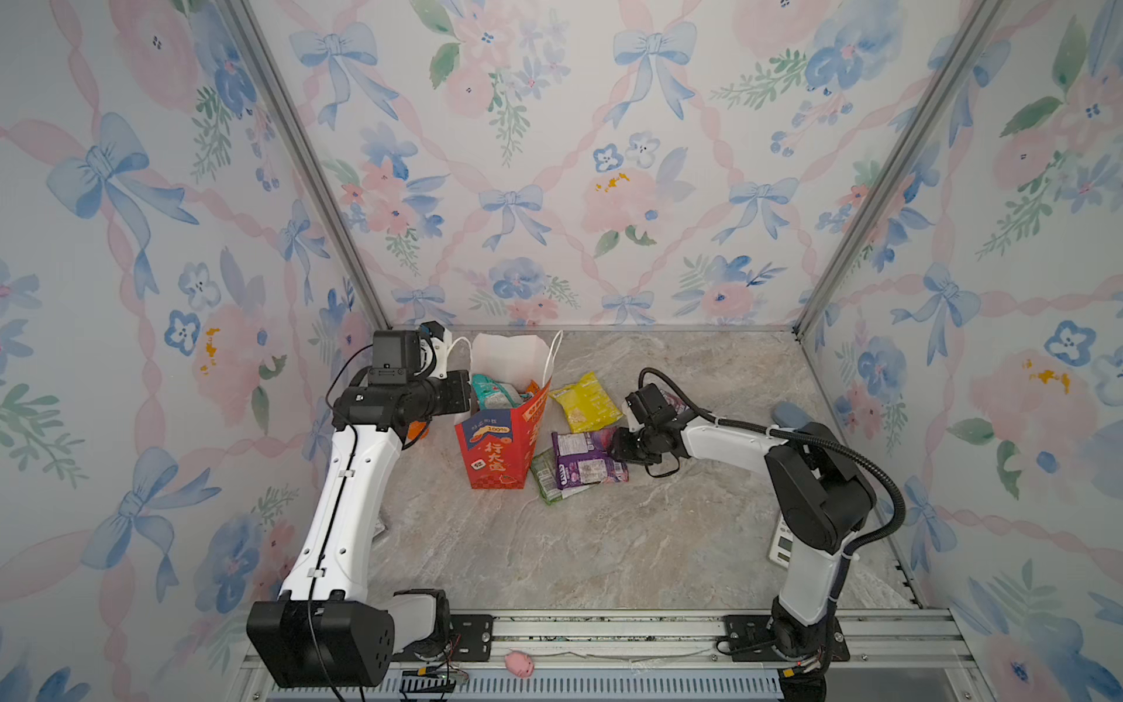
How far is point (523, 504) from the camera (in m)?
0.910
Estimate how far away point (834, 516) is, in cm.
49.9
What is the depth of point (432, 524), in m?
0.884
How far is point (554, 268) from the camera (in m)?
1.124
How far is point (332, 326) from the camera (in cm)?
101.6
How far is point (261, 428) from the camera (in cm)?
76.3
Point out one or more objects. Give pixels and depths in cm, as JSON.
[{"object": "pink small toy", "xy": [522, 664], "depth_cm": 71.2}, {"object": "aluminium front rail", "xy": [672, 655], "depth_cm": 73.8}]
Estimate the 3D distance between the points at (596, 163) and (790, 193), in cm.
43.6
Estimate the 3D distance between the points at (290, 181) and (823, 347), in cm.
132.3
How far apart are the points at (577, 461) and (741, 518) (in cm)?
35.5
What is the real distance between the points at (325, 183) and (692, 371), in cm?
95.4
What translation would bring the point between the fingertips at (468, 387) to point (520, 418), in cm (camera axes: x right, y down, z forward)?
9.3, 5.4, -1.5
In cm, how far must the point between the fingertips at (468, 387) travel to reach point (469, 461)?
14.9
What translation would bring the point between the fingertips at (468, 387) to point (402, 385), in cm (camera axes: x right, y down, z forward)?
-3.7, -1.0, -21.4
